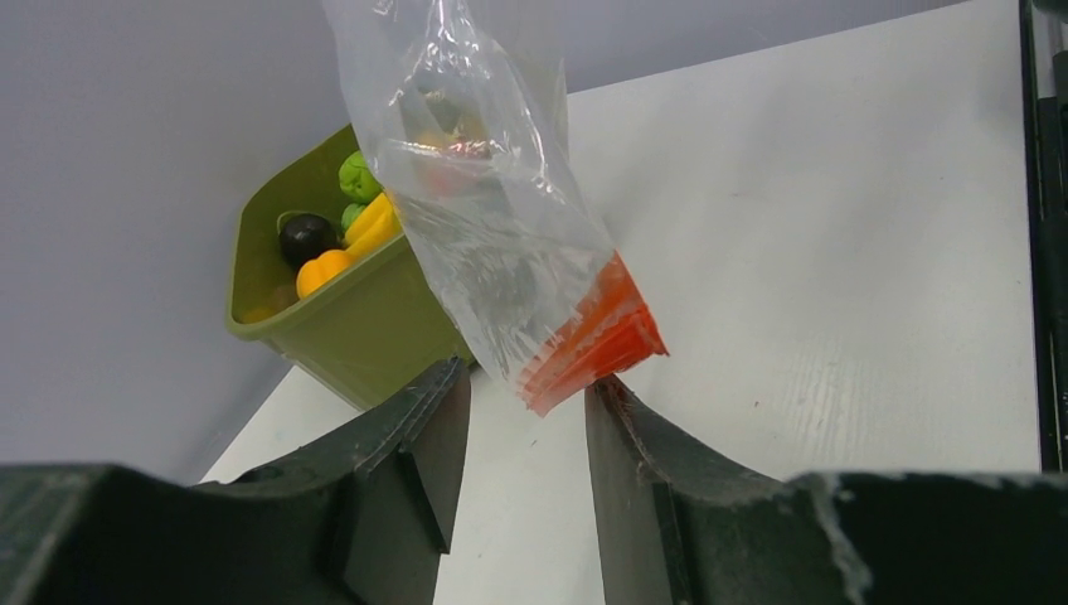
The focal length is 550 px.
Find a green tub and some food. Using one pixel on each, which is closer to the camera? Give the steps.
Green tub: at (365, 333), depth ≈ 43.3 cm
Food: at (305, 233), depth ≈ 65.7 cm
Compare the depths: 43.3 < 65.7
Closer to the camera: green tub
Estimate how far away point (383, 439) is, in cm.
9.0
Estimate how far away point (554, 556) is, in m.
0.36
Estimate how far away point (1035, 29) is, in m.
0.50
